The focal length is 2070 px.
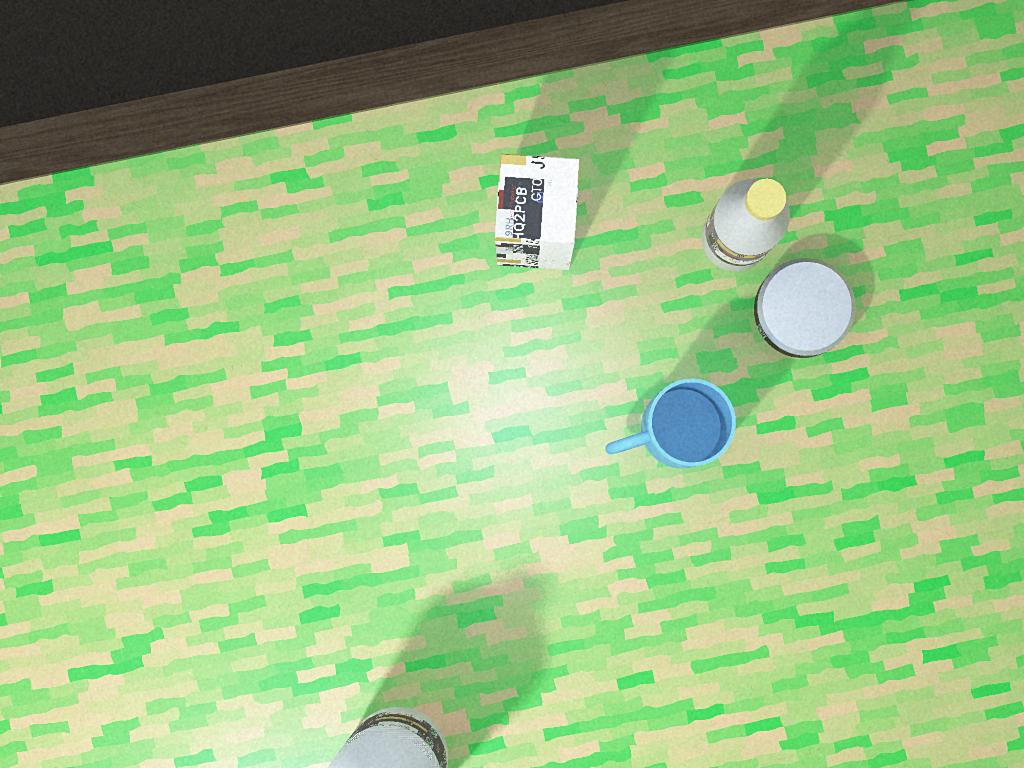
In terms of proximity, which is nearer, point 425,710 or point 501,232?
point 501,232

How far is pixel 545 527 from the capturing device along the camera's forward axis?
1810 millimetres

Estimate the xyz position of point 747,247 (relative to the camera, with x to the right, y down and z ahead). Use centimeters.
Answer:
(19.1, -11.1, 167.9)

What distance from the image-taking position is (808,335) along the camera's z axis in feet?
5.85

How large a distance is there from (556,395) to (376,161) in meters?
0.26

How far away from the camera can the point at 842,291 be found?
1786mm

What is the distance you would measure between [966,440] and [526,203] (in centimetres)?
46.5

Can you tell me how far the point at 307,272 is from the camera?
182.4 cm

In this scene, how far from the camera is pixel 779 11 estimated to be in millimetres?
2764

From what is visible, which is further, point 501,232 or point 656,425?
point 656,425

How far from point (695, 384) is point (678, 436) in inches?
3.43

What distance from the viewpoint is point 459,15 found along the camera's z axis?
2.66 meters

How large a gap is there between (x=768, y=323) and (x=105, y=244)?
23.06 inches

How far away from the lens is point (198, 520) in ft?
5.94

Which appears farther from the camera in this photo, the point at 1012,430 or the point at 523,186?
the point at 1012,430

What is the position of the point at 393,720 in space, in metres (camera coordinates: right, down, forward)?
(-0.096, 0.274, 1.683)

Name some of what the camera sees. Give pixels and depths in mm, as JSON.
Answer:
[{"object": "can", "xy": [804, 308], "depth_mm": 1785}, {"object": "mug", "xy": [684, 425], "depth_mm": 1811}]

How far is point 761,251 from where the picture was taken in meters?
1.69
